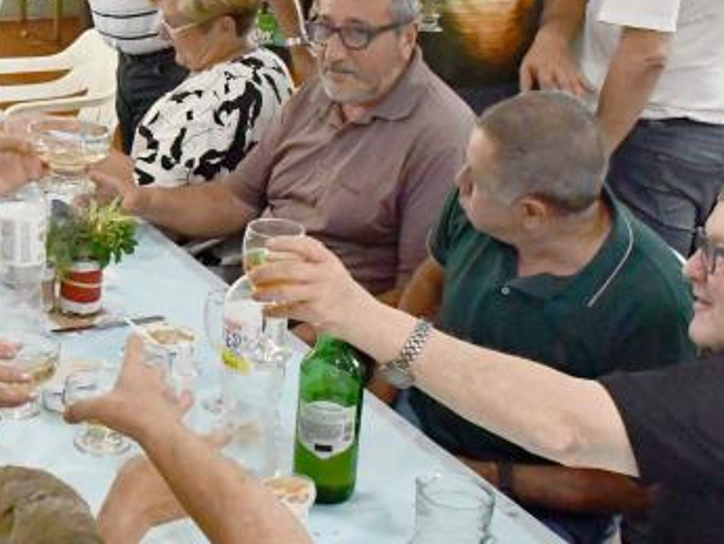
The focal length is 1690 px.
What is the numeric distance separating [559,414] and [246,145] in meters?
1.75

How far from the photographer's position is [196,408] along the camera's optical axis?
2518mm

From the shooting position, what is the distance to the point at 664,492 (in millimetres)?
2216

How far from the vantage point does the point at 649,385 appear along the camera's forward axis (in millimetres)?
2116

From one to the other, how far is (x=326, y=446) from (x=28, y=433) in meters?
0.46

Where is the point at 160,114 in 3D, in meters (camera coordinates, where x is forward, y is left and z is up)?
(3.80, 0.45, 0.36)

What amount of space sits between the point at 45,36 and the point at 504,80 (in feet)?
14.9

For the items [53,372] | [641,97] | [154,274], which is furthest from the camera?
[641,97]

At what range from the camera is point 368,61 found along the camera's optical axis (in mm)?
3305

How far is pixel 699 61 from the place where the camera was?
3890 mm

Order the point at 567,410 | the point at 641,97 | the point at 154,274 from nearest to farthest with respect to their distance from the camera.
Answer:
the point at 567,410
the point at 154,274
the point at 641,97

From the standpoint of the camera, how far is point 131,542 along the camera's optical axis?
74.6 inches

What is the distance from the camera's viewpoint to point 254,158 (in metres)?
3.63

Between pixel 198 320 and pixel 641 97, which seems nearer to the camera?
pixel 198 320

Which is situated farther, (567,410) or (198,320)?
(198,320)

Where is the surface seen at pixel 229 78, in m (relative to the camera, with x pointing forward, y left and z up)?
(3.74, 0.29, 0.43)

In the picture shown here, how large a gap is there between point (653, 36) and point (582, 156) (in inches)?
47.1

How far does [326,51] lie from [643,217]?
1084mm

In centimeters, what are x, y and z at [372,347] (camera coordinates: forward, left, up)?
(220, -1, -10)

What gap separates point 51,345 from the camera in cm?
268

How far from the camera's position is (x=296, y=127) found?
353 cm

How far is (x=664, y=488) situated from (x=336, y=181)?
1.35m

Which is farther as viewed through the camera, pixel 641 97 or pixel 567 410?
pixel 641 97
